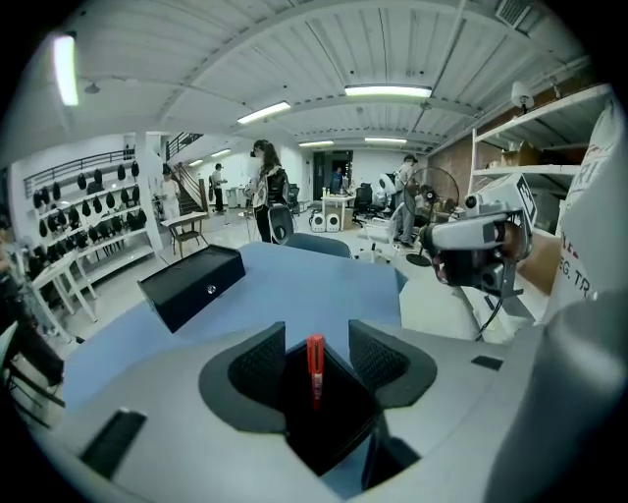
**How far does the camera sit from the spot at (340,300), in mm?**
332 mm

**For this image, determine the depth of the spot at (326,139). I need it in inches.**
161 in

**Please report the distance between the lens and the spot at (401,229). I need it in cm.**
270 cm

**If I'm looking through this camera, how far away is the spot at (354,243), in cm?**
273 cm

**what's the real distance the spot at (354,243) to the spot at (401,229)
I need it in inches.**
40 in

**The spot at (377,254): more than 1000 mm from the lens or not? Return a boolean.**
true

